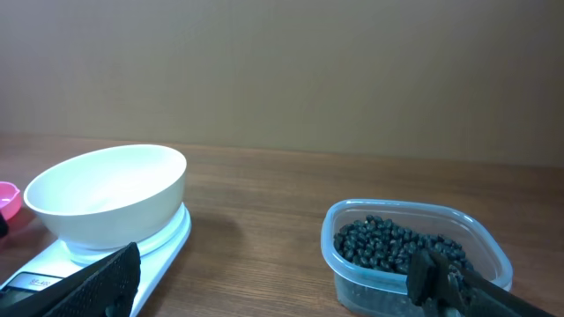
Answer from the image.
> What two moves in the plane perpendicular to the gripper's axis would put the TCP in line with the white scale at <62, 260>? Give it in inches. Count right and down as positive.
[-10, 6]
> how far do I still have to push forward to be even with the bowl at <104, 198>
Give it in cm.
26
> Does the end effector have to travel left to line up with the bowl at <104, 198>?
yes
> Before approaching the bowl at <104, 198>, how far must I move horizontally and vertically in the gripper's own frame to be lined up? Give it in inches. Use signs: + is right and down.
[-9, 6]
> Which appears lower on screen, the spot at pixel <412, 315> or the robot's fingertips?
the spot at pixel <412, 315>
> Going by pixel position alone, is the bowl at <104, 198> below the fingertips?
no
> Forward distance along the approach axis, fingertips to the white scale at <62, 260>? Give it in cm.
17
